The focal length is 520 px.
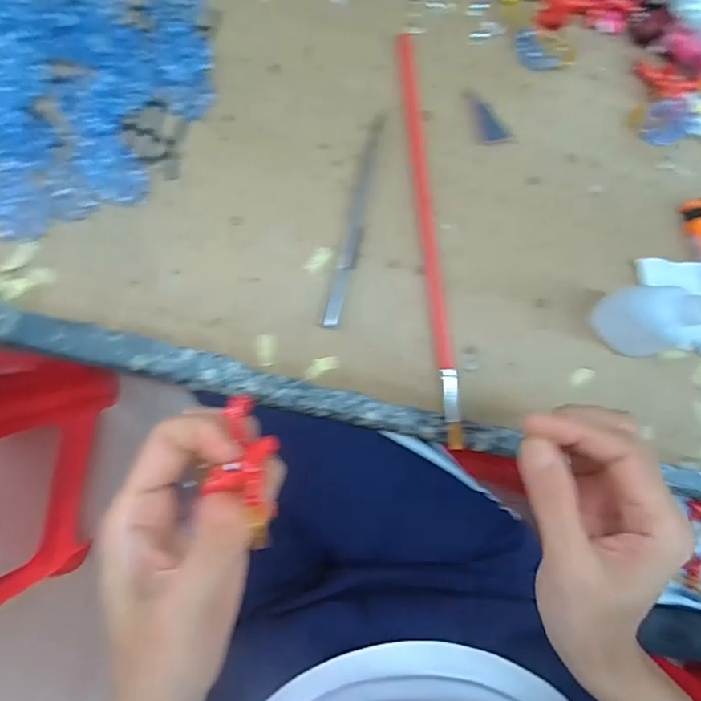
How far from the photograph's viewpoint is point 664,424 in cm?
35.2

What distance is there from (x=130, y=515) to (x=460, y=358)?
21.0 centimetres

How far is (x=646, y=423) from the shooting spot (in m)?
0.349

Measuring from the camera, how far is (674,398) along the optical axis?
35.4 centimetres

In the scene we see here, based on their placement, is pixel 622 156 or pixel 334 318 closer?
pixel 334 318

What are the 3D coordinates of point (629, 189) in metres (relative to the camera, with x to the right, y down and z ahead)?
(0.188, -0.109, 0.353)

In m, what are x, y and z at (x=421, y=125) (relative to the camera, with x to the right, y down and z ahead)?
(0.045, -0.143, 0.332)

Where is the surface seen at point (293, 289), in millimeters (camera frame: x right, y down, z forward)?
(-35, -37, 321)

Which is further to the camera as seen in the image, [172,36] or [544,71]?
[544,71]

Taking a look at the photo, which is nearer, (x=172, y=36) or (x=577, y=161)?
(x=172, y=36)

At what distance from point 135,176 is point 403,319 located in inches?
7.08

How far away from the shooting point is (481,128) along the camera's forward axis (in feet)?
1.110

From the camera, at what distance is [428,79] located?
335mm

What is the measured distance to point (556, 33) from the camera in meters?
0.328

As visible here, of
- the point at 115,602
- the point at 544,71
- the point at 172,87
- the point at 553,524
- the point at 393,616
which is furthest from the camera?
the point at 393,616

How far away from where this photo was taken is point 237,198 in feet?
1.051

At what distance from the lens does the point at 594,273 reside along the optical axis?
13.42 inches

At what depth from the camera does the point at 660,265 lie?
1.154 feet

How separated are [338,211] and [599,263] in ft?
0.571

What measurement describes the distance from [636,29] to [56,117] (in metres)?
0.376

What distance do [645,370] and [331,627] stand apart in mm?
301

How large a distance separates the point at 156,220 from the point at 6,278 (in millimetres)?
91

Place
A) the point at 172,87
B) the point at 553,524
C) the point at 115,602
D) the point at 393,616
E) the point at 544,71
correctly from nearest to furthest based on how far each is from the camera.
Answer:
the point at 115,602
the point at 553,524
the point at 172,87
the point at 544,71
the point at 393,616
